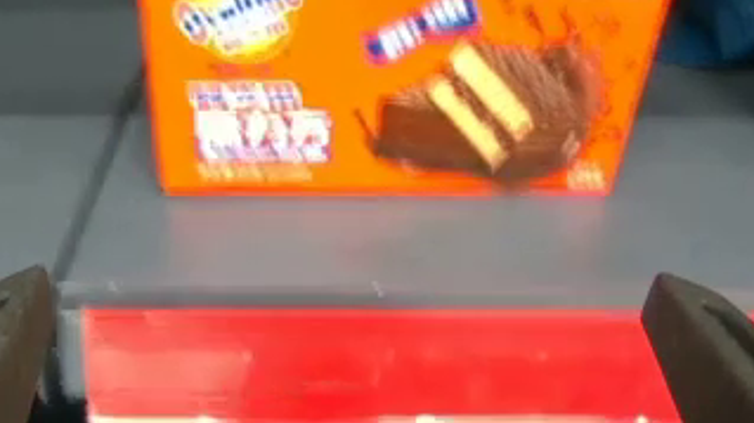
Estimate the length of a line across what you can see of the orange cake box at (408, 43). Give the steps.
Real span ≈ 17.2 cm
Endpoints: (145, 43), (655, 43)
Span in pixels = 655 - 145 = 510 px
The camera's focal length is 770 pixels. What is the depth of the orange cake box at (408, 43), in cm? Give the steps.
Depth = focal length · real span / span in pixels = 770 · 17.2 / 510 = 26.0 cm
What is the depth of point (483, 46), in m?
0.258
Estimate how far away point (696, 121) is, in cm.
33.7
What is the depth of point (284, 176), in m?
0.286
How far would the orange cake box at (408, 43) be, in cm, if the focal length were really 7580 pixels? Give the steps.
Depth = focal length · real span / span in pixels = 7580 · 17.2 / 510 = 255.6 cm
